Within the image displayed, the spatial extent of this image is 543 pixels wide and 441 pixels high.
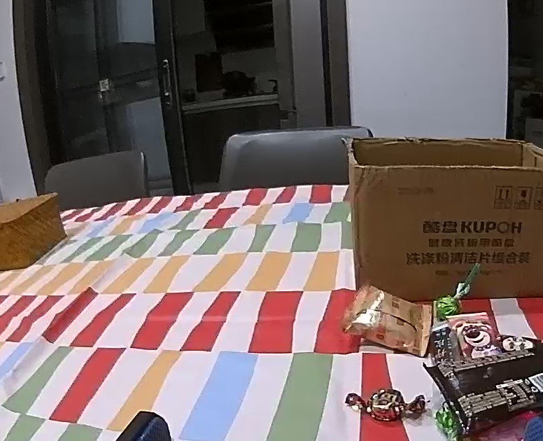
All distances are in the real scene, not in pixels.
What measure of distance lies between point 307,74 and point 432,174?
1.458 metres

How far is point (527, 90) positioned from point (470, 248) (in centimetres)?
383.8

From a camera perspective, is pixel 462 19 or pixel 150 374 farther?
pixel 462 19

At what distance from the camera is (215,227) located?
2.415 ft

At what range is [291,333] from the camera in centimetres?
41.2

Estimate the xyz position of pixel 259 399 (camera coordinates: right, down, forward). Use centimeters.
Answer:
(-1.2, 14.3, 32.8)

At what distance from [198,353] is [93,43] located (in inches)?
74.64

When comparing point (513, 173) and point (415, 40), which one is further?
point (415, 40)

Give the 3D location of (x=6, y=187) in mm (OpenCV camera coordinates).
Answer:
(-1465, -237, 2048)

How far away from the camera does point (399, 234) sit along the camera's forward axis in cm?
40.7

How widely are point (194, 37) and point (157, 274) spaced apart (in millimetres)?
3754

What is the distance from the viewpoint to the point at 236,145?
3.476 ft

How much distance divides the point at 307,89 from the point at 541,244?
4.900 ft

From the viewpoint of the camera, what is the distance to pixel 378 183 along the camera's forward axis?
39.2 centimetres

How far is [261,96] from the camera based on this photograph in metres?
3.548

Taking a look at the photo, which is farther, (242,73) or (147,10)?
(242,73)

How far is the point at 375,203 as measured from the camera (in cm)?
39.9

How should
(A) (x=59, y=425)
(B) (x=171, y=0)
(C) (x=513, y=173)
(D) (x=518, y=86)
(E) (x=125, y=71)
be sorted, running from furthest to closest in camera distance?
(D) (x=518, y=86), (E) (x=125, y=71), (B) (x=171, y=0), (C) (x=513, y=173), (A) (x=59, y=425)

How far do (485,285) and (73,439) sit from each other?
43.0 cm

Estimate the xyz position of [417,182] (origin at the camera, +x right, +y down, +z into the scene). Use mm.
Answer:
(134, -38, 384)

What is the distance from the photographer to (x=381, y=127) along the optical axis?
1.575 meters

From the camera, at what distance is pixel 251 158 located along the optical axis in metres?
1.046

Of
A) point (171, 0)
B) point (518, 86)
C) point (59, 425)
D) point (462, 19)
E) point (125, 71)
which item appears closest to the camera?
point (59, 425)
